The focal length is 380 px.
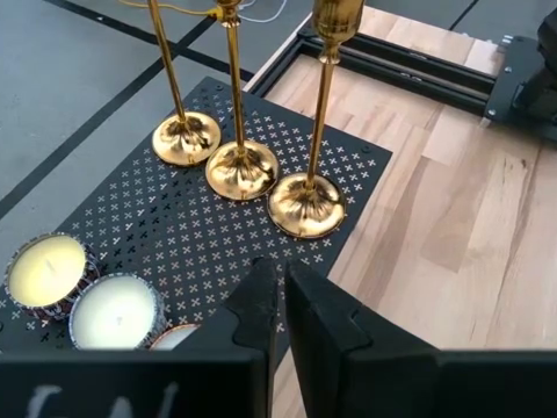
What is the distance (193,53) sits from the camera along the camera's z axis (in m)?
1.928

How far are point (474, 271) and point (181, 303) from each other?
35.1cm

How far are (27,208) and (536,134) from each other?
1.604 metres

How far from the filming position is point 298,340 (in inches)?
3.45

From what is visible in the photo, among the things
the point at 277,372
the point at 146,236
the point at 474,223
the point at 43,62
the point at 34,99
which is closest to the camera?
the point at 146,236

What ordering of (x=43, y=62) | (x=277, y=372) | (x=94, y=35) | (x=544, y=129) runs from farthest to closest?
(x=94, y=35) → (x=43, y=62) → (x=544, y=129) → (x=277, y=372)

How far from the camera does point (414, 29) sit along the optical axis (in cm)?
70.5

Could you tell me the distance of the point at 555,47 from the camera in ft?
1.580

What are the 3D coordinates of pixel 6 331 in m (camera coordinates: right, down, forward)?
(-0.204, 0.092, 0.262)

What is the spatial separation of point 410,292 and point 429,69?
0.384m

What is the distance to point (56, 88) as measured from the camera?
1761 mm

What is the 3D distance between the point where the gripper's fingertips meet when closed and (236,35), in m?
0.177

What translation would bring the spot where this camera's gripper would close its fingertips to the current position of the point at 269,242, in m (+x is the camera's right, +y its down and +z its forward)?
(-0.009, 0.007, 0.203)

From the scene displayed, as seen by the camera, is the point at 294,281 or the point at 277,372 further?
the point at 277,372

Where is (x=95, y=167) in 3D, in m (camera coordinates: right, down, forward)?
(-0.770, -0.173, 1.518)

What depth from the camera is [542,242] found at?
0.484m

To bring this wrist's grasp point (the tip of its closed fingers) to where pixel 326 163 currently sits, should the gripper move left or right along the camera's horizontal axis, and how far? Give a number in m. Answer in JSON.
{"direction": "right", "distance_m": 0.043}

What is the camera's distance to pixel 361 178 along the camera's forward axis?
1.152 ft

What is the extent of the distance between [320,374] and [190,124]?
32.5cm

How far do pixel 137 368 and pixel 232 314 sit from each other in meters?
0.037

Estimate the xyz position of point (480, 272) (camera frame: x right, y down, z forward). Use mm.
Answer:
(236, 74, 458)

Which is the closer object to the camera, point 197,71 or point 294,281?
point 294,281

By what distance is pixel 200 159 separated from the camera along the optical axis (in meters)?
0.351

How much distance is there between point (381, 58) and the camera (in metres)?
0.646

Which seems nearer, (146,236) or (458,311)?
(146,236)

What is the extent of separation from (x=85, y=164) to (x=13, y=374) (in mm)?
1702

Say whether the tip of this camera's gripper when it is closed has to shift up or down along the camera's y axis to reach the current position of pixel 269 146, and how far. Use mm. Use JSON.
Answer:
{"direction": "up", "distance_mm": 80}
